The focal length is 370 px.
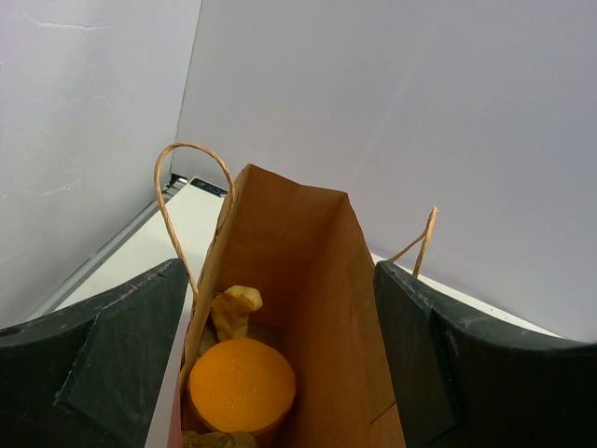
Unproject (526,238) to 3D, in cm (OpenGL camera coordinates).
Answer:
(49.1, -2.3, -75.7)

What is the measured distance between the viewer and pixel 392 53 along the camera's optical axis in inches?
24.31

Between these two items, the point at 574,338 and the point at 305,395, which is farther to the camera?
the point at 574,338

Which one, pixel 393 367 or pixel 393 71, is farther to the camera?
pixel 393 71

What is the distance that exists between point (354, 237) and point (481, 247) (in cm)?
54.9

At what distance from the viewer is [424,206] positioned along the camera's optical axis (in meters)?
0.760

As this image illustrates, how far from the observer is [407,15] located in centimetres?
58.4

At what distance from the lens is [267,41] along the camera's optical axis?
64.0cm

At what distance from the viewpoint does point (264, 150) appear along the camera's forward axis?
755 mm

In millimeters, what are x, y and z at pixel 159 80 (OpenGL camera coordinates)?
(-214, 238, -591)

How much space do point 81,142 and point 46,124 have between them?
0.071 metres

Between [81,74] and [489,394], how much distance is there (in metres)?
0.483

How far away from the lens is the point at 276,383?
39.8 centimetres

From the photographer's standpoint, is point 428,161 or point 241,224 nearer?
point 241,224

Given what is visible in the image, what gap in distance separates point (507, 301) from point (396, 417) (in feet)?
2.513

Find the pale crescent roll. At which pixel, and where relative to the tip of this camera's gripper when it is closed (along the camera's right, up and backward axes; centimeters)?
(233,309), offset (-6.8, -8.7, -31.5)

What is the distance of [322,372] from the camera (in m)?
0.359

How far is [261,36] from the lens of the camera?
0.638 meters
